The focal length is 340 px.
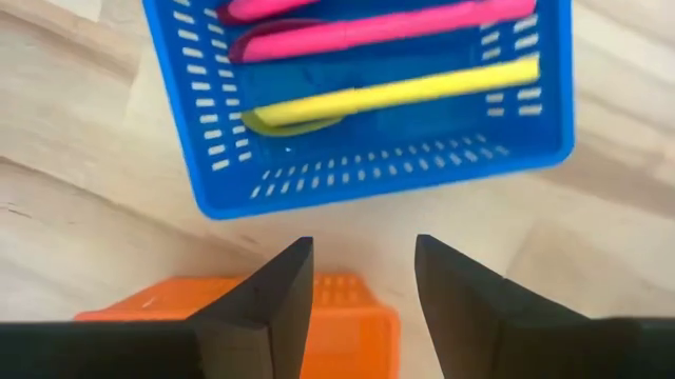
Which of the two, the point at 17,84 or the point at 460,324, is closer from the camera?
the point at 460,324

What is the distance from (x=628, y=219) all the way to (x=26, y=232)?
1.178 feet

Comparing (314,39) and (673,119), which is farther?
(673,119)

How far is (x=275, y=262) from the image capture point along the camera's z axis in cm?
8.3

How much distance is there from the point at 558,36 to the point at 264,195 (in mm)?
131

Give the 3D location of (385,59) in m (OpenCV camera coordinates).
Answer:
(0.025, -0.069, 0.180)

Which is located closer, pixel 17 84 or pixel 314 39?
pixel 314 39

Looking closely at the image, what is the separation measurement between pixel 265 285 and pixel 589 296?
217 mm

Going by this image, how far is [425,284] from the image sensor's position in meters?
0.096

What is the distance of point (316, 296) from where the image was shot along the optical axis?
17.2 centimetres

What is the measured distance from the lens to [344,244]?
7.97 inches

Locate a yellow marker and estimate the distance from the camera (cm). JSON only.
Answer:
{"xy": [401, 94], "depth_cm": 15.0}

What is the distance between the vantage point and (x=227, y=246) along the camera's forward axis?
0.673 ft

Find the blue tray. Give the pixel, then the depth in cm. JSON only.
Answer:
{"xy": [369, 135], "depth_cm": 18.8}

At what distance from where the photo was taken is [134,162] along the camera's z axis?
196 millimetres

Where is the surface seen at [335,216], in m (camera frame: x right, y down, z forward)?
(-0.001, 0.015, 0.199)

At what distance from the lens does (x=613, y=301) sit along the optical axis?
0.666 feet

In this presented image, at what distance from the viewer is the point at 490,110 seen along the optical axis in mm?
174

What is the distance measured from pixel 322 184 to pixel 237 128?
0.188 ft
